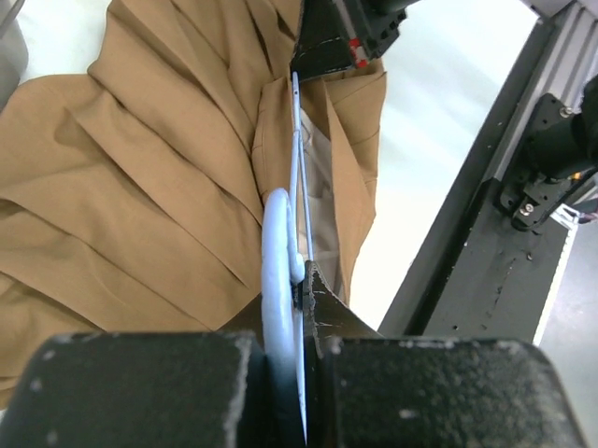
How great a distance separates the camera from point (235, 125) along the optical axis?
315 millimetres

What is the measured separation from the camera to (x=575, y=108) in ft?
1.668

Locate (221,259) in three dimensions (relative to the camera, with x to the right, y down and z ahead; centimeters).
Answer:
(-6.5, 2.7, 29.6)

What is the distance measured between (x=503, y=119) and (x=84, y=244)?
497 millimetres

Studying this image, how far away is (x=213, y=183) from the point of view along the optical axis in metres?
0.305

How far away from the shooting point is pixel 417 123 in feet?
1.388

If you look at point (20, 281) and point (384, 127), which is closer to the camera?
point (20, 281)

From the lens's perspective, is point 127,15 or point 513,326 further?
point 513,326

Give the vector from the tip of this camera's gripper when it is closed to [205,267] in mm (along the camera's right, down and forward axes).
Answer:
(-76, 15, 142)

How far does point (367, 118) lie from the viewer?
13.83 inches

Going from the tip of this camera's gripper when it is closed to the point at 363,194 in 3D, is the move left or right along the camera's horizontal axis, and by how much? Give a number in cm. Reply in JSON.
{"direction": "right", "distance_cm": 5.8}

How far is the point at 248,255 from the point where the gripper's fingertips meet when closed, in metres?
0.161

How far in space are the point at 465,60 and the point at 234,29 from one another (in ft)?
1.025

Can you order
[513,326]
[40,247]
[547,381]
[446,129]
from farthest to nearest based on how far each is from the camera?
[446,129], [513,326], [40,247], [547,381]

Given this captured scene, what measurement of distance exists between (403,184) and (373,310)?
14.1cm

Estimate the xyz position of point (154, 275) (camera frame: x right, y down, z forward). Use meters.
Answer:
(-0.113, 0.038, 0.278)

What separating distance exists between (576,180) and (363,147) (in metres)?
0.299

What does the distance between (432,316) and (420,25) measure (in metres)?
0.362

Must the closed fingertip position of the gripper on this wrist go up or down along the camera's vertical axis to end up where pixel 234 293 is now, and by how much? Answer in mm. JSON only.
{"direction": "down", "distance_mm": 37}

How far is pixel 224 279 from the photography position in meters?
0.296

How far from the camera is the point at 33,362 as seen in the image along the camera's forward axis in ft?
0.112

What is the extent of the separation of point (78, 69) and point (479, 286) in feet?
1.463

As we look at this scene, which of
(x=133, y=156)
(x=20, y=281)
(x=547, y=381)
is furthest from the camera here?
(x=133, y=156)

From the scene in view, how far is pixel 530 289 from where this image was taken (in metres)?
0.407

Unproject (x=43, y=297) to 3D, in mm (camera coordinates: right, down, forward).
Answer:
(-176, 48, 245)

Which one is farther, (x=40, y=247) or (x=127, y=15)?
(x=127, y=15)

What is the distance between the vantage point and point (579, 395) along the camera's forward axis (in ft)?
1.288
